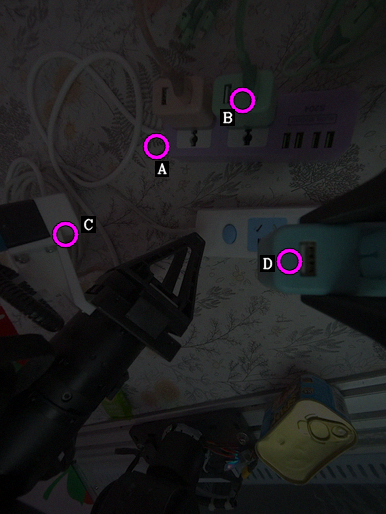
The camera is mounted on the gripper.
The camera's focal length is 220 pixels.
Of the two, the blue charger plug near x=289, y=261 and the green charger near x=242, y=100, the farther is the green charger.
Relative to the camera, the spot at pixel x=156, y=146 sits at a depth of 27.0cm.
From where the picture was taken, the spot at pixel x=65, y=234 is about 16.2cm away.
